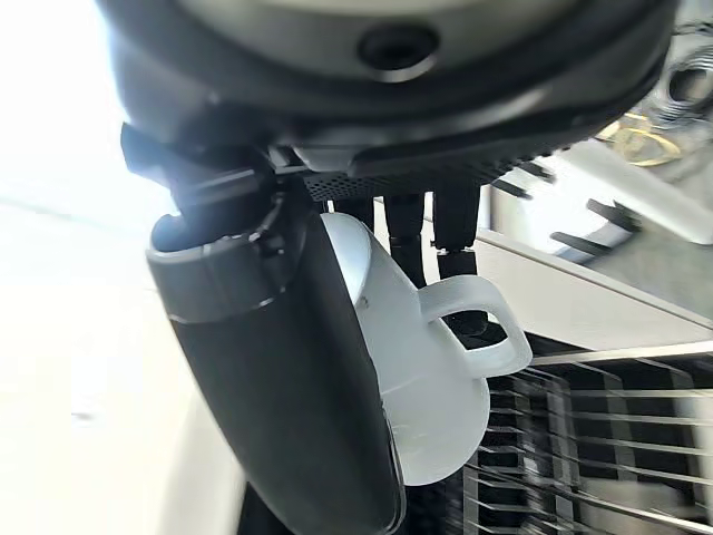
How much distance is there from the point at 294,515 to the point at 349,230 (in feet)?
0.27

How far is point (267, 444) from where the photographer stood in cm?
7.7

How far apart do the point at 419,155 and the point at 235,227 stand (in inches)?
1.41

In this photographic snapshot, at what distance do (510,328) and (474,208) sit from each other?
4.8cm

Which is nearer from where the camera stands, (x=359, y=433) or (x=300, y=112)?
(x=300, y=112)

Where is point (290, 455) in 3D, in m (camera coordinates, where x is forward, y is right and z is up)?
(0.079, -0.015, -0.041)

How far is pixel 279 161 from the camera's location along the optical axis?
6.1 centimetres

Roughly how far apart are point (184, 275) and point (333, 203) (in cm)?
7.3

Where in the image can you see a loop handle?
(502, 358)

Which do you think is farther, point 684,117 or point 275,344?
point 684,117

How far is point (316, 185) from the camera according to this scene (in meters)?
0.10

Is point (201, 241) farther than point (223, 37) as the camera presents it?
Yes

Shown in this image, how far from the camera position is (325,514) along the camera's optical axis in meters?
0.09

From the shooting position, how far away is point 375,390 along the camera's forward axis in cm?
8.7

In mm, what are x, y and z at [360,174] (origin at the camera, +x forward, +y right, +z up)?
(66, 1, 20)

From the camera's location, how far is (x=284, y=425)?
0.07 m

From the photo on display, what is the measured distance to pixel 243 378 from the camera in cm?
7.0

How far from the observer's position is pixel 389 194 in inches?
4.37
